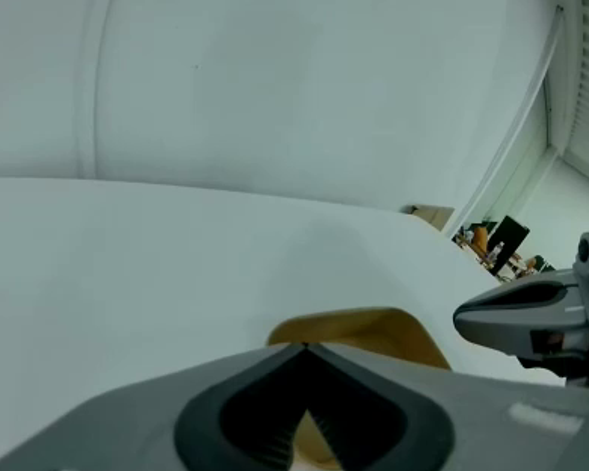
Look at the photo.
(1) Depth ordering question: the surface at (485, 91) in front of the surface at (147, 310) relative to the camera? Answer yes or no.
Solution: no
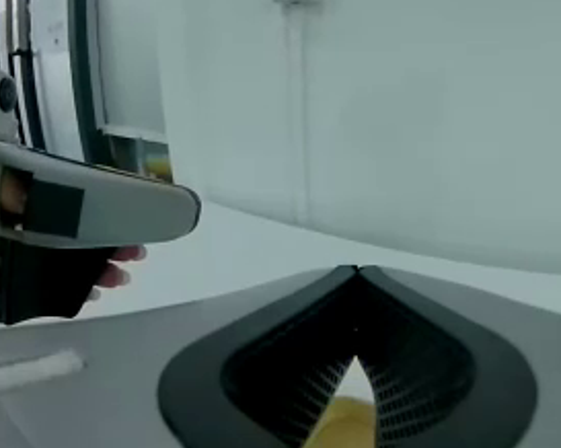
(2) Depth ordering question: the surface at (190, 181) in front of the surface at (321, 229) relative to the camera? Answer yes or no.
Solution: no
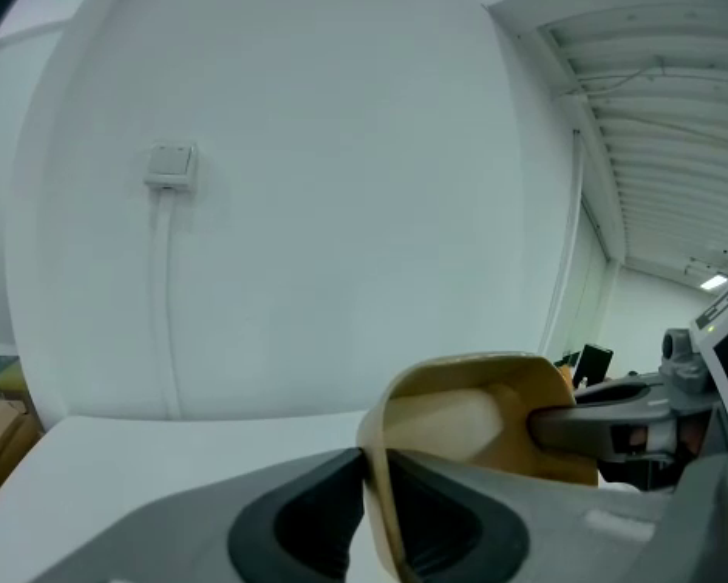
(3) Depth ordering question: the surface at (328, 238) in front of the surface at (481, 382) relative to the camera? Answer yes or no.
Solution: no
